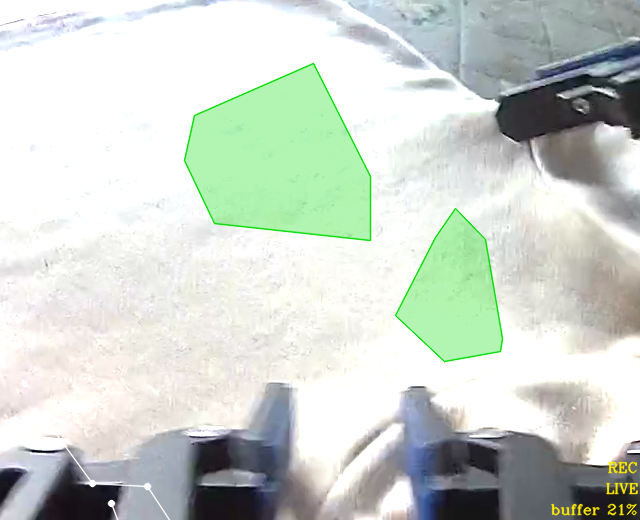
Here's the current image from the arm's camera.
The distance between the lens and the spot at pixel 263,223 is 239 mm.
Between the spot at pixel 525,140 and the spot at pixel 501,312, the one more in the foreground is the spot at pixel 501,312.
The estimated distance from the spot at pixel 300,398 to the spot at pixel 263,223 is 74 mm.
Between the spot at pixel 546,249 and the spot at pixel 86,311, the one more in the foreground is the spot at pixel 86,311.
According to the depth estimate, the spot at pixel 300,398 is 184 mm from the camera.
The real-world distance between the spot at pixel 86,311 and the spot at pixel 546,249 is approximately 151 mm.
